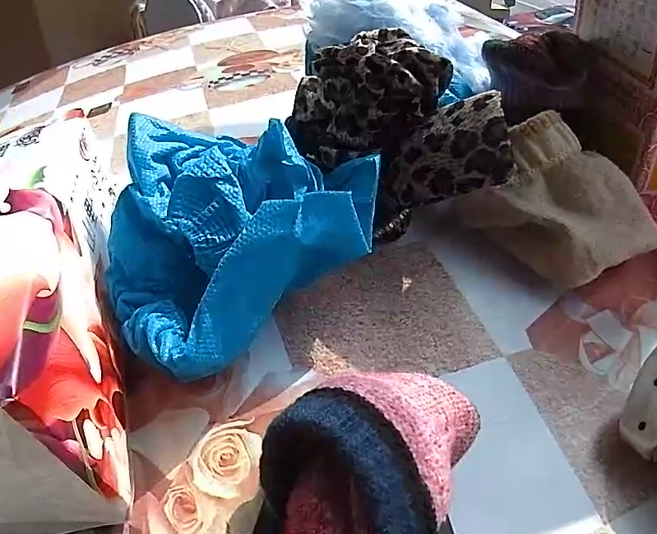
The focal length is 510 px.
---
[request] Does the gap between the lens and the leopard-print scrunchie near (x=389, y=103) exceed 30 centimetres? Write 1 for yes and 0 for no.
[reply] 0
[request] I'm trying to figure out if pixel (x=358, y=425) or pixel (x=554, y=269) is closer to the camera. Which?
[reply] Of pixel (x=358, y=425) and pixel (x=554, y=269), the lower depth value goes to pixel (x=358, y=425).
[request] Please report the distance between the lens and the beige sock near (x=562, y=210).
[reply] Seen from the camera, the beige sock near (x=562, y=210) lies at a depth of 17.4 centimetres.
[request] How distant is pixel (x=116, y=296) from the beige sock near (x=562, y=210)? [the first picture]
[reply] Measured point to point, the beige sock near (x=562, y=210) and pixel (x=116, y=296) are 15.7 centimetres apart.
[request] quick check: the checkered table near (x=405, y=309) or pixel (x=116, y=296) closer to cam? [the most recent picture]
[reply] Comparing the checkered table near (x=405, y=309) and pixel (x=116, y=296), the smaller distance from the camera belongs to pixel (x=116, y=296).
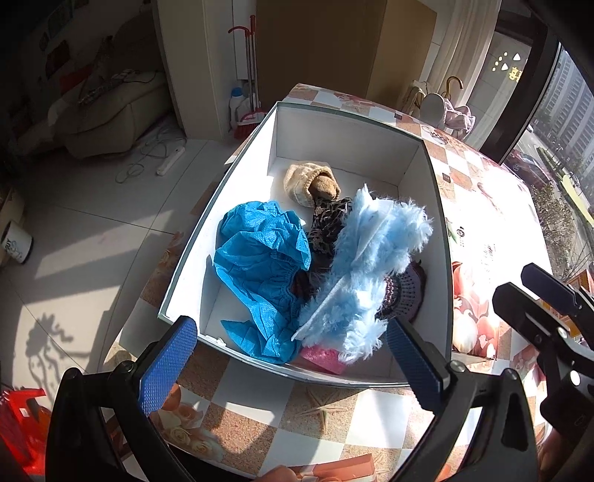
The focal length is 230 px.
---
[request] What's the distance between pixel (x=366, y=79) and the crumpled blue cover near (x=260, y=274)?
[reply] The 3D distance between pixel (x=366, y=79) and the crumpled blue cover near (x=260, y=274) comes to 102.9 centimetres.
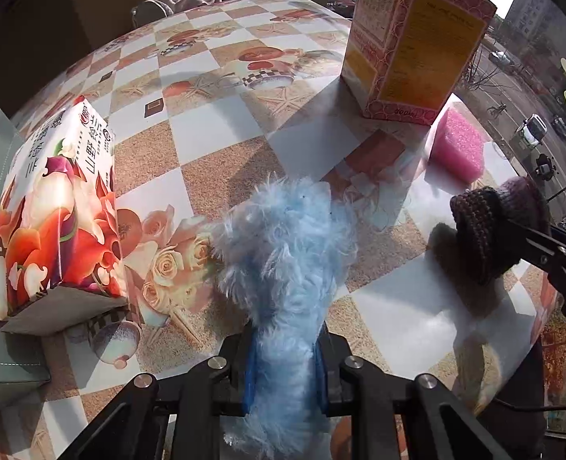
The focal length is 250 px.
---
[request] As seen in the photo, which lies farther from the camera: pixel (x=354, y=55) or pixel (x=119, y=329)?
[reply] Comparing how far pixel (x=354, y=55) and pixel (x=119, y=329) are from the camera, the farther is pixel (x=354, y=55).
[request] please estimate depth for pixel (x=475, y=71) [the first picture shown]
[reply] In camera coordinates, pixel (x=475, y=71) has a depth of 23.2 centimetres.
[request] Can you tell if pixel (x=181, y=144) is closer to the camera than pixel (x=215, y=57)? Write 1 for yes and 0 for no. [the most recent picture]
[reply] 1
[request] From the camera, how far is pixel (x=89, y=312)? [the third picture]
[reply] From where the picture was taken, pixel (x=89, y=312) is about 10.9 centimetres away.
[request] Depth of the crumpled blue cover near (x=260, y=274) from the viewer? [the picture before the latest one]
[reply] In camera coordinates, the crumpled blue cover near (x=260, y=274) has a depth of 19.4 centimetres.
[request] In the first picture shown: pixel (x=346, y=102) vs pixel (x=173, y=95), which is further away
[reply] Of pixel (x=346, y=102) and pixel (x=173, y=95), the one farther from the camera is pixel (x=173, y=95).
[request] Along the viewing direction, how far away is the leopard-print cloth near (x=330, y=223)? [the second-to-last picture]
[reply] Seen from the camera, the leopard-print cloth near (x=330, y=223) lies at a depth of 20.8 centimetres.
